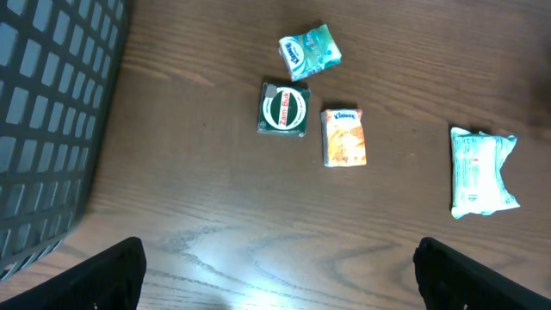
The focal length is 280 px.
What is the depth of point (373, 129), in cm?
39.5
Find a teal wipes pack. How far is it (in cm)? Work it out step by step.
Position in the image: (308, 50)
Endpoints: (285, 61), (333, 41)
Size in pixels = √((333 − 285)² + (61 − 41)²) = 52 px
True size ≈ 6.8 cm
Depth = focal length × true size ÷ size in pixels = 280 × 6.8 ÷ 52 = 36.6 cm
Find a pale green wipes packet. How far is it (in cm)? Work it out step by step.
Position in the image: (480, 151)
Endpoints: (484, 133), (485, 214)
Size in pixels = √((485 − 484)² + (214 − 133)²) = 81 px
True size ≈ 11.4 cm
Depth = focal length × true size ÷ size in pixels = 280 × 11.4 ÷ 81 = 39.4 cm
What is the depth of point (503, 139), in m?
0.378
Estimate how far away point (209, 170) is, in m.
0.370
